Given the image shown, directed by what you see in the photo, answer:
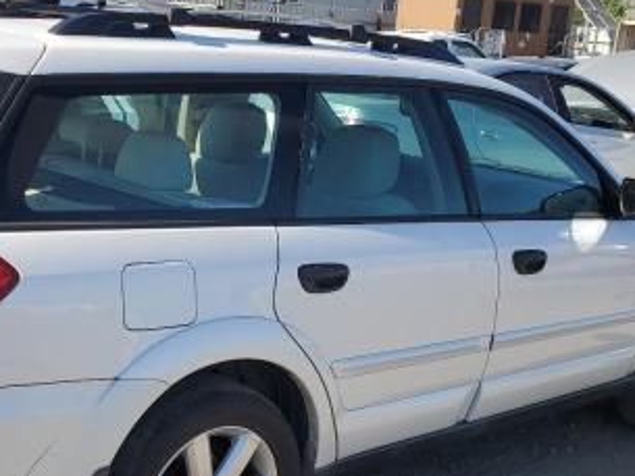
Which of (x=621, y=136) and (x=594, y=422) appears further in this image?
(x=621, y=136)

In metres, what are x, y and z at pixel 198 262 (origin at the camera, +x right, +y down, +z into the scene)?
(-0.32, 0.07, 2.86)

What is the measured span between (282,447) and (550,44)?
52.2 meters

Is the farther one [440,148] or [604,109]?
[604,109]

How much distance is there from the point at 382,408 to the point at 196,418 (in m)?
0.84

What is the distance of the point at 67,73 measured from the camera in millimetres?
2765

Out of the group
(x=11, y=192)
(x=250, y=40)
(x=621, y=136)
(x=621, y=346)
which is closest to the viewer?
(x=11, y=192)

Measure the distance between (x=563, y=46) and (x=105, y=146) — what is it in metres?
47.8

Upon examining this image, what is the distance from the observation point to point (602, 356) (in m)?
4.45

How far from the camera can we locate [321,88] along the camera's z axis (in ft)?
11.2

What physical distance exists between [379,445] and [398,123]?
3.63 ft

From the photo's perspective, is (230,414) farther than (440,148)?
No

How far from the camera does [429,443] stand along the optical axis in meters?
3.79

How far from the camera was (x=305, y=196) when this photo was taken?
3270mm

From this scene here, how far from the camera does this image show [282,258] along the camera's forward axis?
3.08 m

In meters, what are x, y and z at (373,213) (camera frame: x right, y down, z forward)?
(0.18, -0.08, 3.48)

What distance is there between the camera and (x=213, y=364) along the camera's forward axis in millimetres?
2902

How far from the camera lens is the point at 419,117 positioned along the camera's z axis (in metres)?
3.77

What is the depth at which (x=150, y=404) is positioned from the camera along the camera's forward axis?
2.77m

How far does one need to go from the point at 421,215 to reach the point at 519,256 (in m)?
0.46

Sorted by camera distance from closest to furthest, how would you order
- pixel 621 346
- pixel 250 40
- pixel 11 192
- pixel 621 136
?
pixel 11 192 < pixel 250 40 < pixel 621 346 < pixel 621 136

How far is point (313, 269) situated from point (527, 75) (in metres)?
5.79

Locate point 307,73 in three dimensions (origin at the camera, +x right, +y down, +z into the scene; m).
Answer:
(-0.04, -0.51, 3.37)
